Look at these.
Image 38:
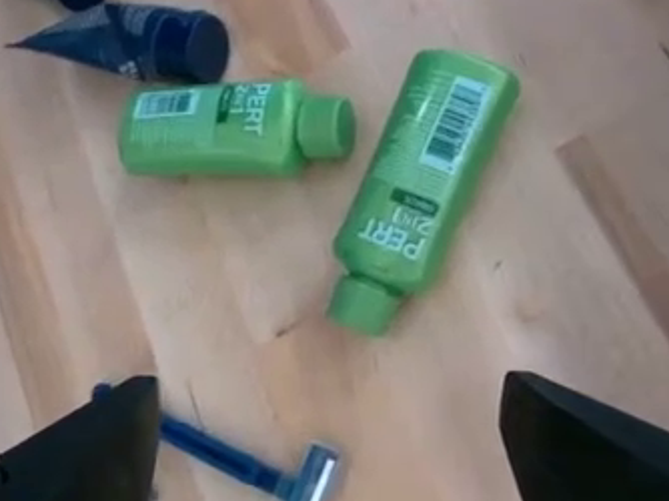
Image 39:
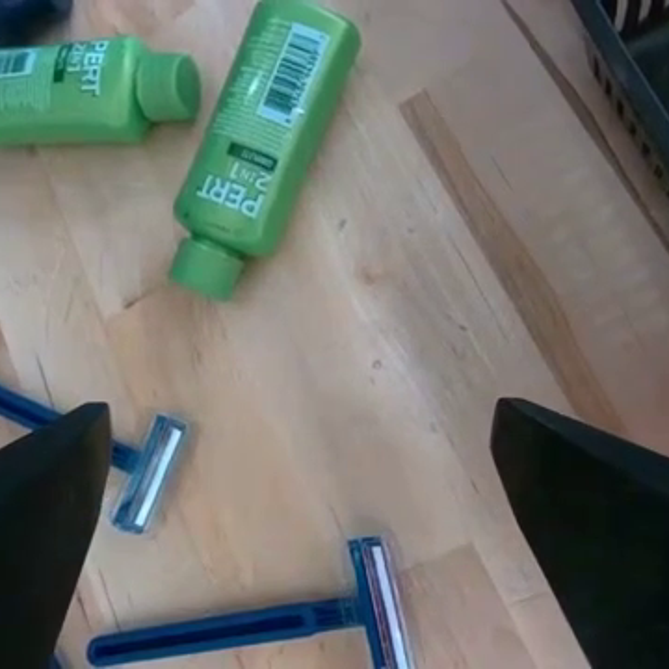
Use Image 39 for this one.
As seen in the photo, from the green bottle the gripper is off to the right.
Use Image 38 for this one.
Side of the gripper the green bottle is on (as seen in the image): right
